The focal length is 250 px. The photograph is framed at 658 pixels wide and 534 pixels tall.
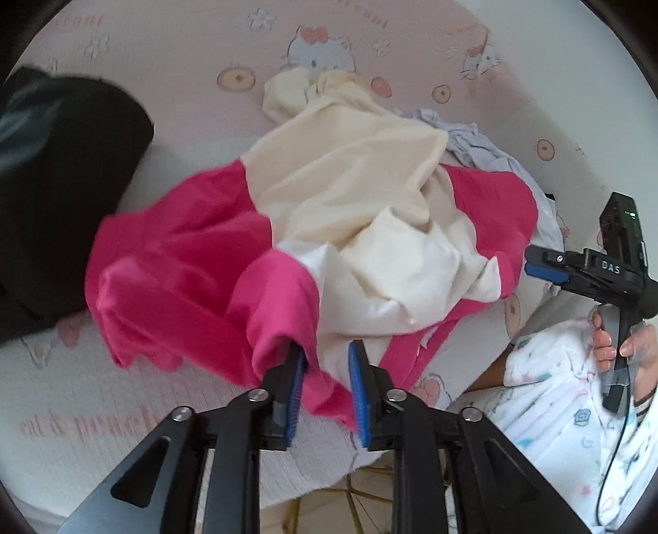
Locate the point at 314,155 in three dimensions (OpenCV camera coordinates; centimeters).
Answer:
(-1.1, -11.5, 22.0)

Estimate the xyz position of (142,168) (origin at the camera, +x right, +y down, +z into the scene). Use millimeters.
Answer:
(-203, -121, 206)

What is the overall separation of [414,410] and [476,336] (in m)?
0.20

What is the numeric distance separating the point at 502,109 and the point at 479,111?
0.08 meters

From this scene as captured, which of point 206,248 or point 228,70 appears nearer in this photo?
point 206,248

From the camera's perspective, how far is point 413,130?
8.64 inches

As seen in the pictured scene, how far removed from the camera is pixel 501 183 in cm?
33.3

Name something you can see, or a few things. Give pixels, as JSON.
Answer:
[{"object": "pink cartoon-cat sheet", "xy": [185, 49]}]

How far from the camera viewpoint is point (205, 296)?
0.15 meters

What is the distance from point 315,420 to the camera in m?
0.16

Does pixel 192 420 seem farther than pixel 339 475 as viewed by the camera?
No

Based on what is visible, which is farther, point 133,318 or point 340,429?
point 340,429

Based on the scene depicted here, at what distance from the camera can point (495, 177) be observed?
1.095 feet

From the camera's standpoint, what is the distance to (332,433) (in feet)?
0.51

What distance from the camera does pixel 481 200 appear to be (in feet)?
1.07

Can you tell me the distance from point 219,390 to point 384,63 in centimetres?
70.5

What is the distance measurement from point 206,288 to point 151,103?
35.2cm

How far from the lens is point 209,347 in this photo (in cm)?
12.8
